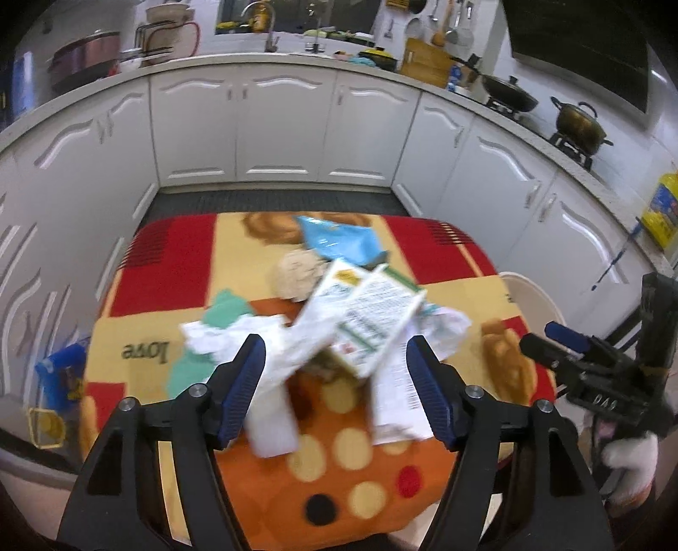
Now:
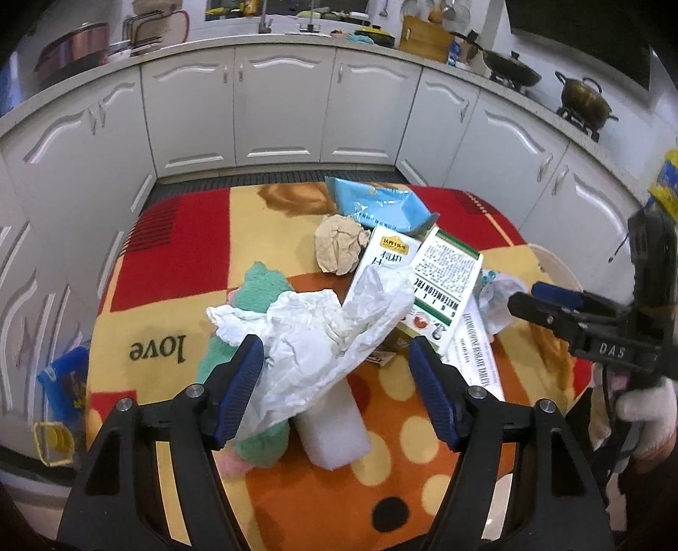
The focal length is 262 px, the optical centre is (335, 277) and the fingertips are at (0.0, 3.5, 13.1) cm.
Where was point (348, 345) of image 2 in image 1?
[280, 363]
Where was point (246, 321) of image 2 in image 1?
[211, 335]
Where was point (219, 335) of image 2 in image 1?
[189, 344]
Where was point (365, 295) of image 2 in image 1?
[303, 322]
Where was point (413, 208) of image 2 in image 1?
[369, 244]
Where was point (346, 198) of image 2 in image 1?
[311, 234]
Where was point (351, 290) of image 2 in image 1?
[299, 317]
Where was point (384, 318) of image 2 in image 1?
[308, 344]
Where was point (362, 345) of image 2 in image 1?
[290, 364]
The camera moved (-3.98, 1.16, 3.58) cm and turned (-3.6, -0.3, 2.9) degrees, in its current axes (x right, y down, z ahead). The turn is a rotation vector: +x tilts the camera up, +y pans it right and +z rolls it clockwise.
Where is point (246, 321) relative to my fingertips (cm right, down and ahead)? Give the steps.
Match in image 1: (211, 335)
Lens distortion: too large to triangulate
Estimated depth ≈ 14.0 cm
Right of the camera ≈ -5.0 cm
Down from the camera ≈ 2.5 cm
Offset = (right, down, depth) − fingertips = (-5.0, 2.5, 14.0) − (0.0, 3.5, 13.1) = (-5.0, -1.0, 0.9) cm
Between the fingers? maybe
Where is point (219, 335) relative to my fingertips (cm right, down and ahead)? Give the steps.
Match in image 1: (189, 344)
Lens distortion: too large to triangulate
Estimated depth ≈ 13.4 cm
Right of the camera ≈ -6.5 cm
Down from the camera ≈ 3.2 cm
Offset = (right, down, depth) − fingertips = (-6.5, 3.2, 13.4) − (0.0, 3.5, 13.1) = (-6.5, -0.3, 0.3) cm
Between the fingers? no
